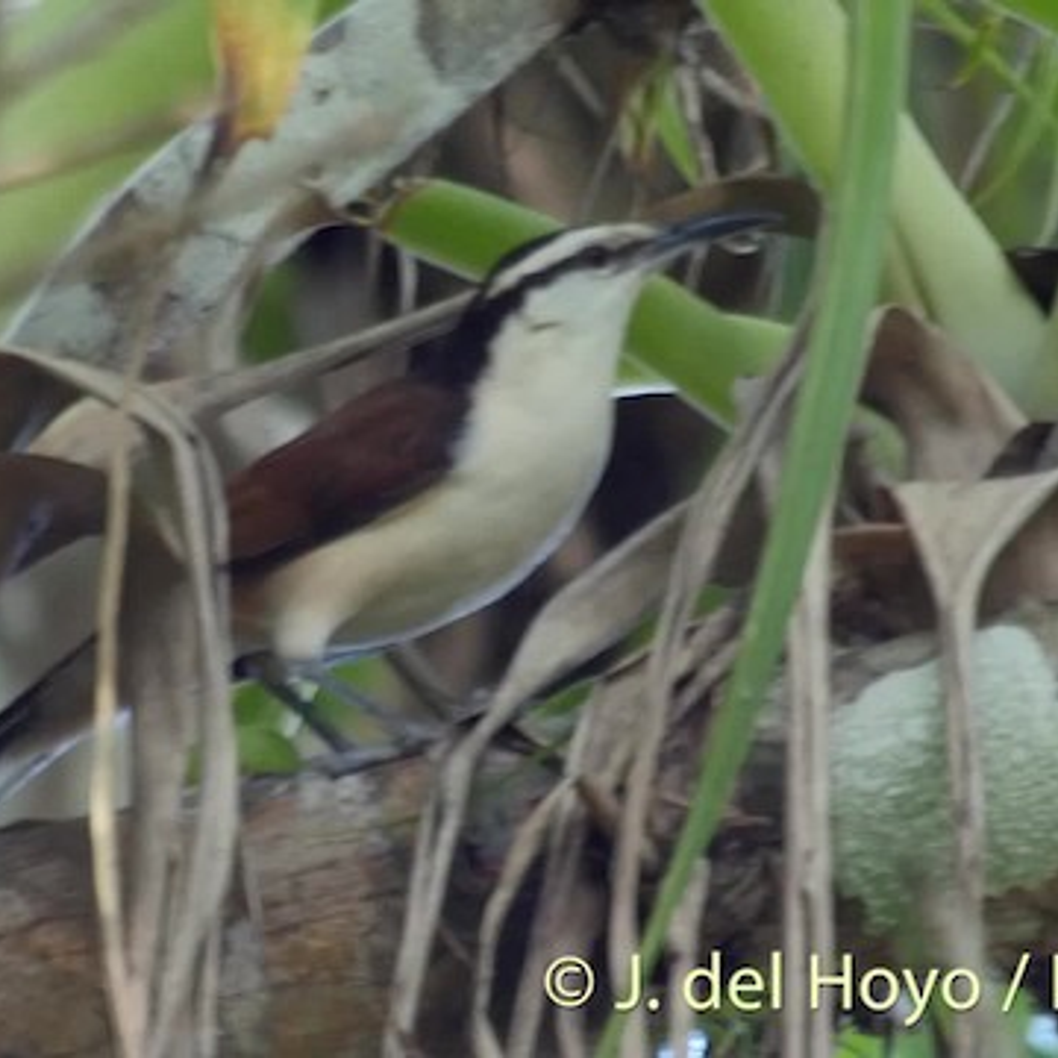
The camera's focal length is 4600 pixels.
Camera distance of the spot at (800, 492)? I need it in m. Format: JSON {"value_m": 0.627}
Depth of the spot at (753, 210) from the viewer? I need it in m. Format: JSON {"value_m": 0.828}
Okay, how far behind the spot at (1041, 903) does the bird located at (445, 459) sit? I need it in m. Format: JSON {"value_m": 0.222}
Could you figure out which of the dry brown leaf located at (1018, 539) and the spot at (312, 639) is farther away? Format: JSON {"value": "spot at (312, 639)"}
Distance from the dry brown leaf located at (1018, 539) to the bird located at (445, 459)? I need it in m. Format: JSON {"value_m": 0.232}
